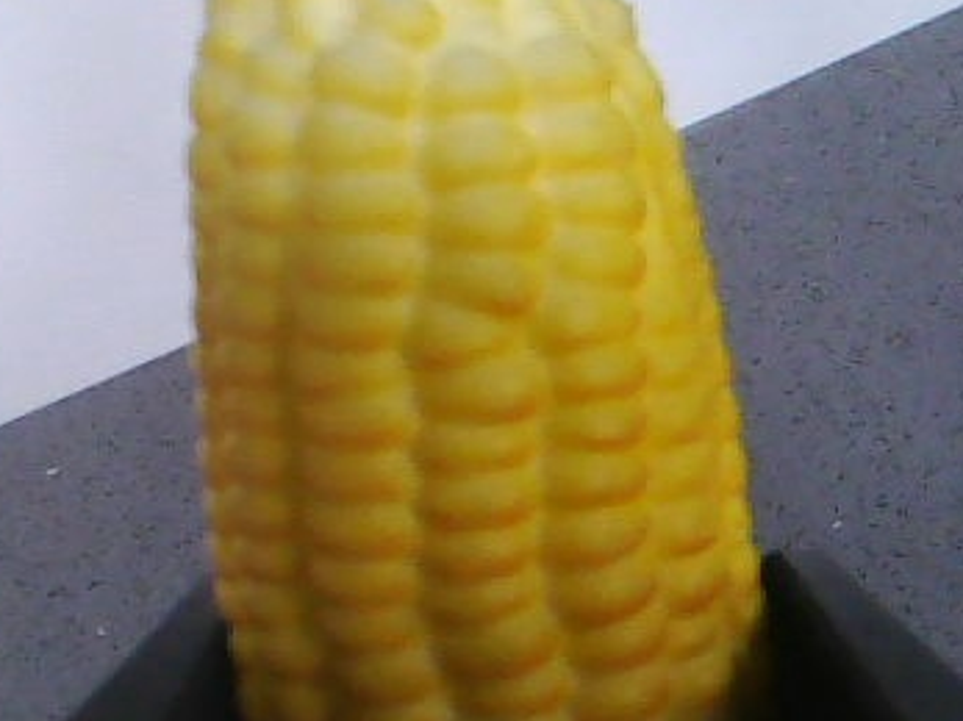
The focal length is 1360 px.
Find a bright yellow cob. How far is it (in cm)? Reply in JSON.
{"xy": [475, 464], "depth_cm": 9.0}
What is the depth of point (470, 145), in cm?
8.9
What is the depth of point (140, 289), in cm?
56.2
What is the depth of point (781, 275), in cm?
54.4
